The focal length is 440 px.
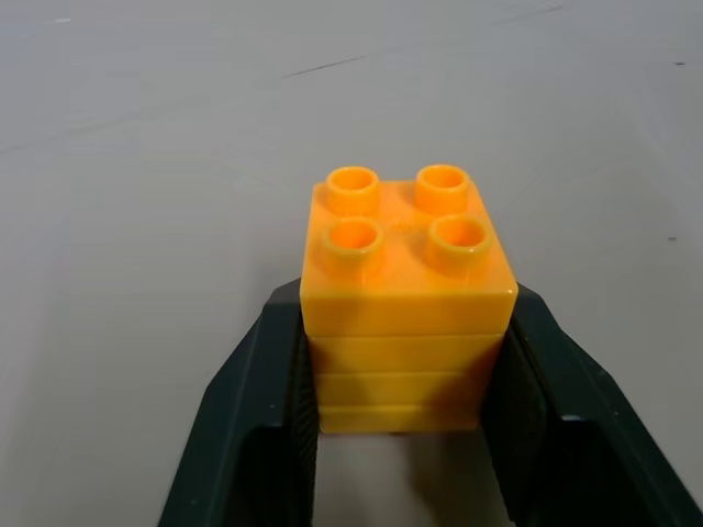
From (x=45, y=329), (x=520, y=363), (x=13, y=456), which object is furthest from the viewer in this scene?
(x=45, y=329)

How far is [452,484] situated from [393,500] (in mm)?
11

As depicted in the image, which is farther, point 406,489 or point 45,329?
point 45,329

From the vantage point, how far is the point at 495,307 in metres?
0.07

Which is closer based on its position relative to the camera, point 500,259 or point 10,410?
point 500,259

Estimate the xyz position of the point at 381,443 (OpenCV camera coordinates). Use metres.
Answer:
(0.005, 0.034, 0.080)

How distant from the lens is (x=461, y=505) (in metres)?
0.07

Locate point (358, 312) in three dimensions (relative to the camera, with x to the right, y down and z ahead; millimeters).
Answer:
(1, 8, 67)

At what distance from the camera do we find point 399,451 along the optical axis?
7.9 cm

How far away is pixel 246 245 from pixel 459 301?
0.08m

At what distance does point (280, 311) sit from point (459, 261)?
30 millimetres

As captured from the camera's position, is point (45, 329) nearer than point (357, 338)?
No

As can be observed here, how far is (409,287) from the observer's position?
0.215 ft

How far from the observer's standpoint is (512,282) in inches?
2.59

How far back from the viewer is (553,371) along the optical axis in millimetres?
61

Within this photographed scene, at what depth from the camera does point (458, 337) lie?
6.9cm

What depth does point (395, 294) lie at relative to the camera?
0.07 m

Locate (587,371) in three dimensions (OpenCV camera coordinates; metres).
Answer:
(0.033, 0.016, 0.061)

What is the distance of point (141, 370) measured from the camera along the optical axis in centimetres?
9.8

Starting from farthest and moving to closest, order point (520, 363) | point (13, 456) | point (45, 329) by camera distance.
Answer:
point (45, 329), point (13, 456), point (520, 363)

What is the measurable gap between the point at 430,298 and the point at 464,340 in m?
0.01

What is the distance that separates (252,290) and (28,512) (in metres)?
0.06
